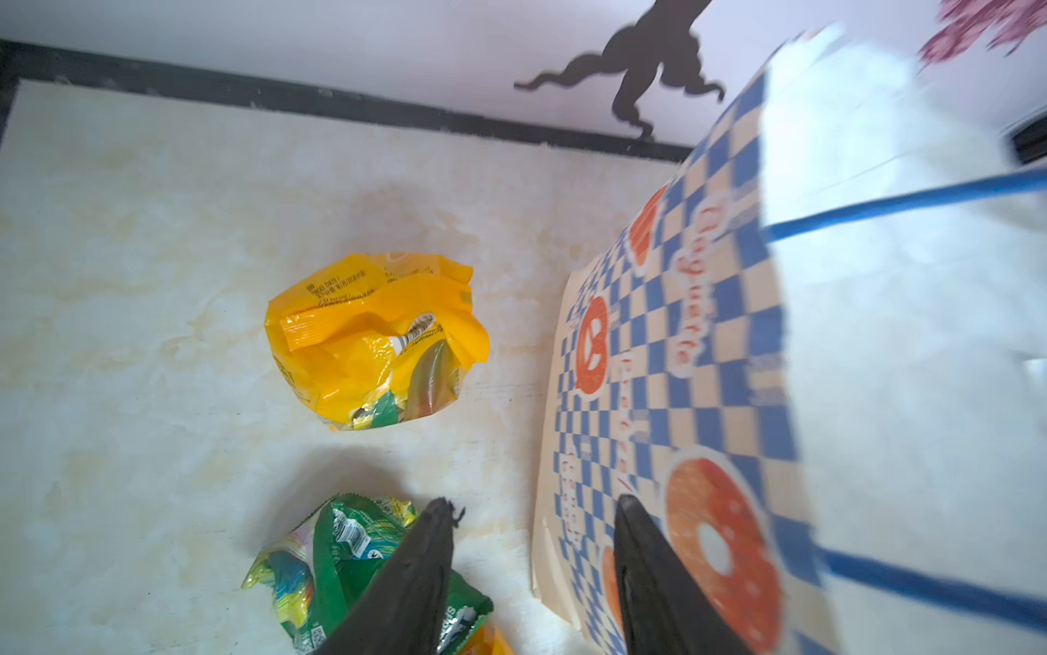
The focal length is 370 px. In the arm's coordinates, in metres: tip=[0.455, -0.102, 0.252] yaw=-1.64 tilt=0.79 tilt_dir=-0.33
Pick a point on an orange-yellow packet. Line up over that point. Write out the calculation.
Orange-yellow packet: at (376, 333)
Where the gripper would land: (459, 458)
Gap right in the picture ≈ -0.058 m
Gap up in the picture ≈ 0.070 m
Picture right, in the arm's axes = (cos(yaw), sin(yaw)) = (cos(-1.64), sin(-1.64)) = (-0.069, -0.998)
Picture up, in the arm's axes = (-sin(yaw), cos(yaw)) = (0.998, -0.069)
Move = gap right × picture right + gap up × picture up = -0.058 × (-0.069, -0.998) + 0.070 × (0.998, -0.069) = (0.074, 0.053) m
Goal = tip + move = (0.455, -0.102) + (0.074, 0.053) = (0.529, -0.049) m
Length of the move = √(0.074² + 0.053²) = 0.091 m
Lined up already (within 0.02 m)? 0.091 ≥ 0.02, so no
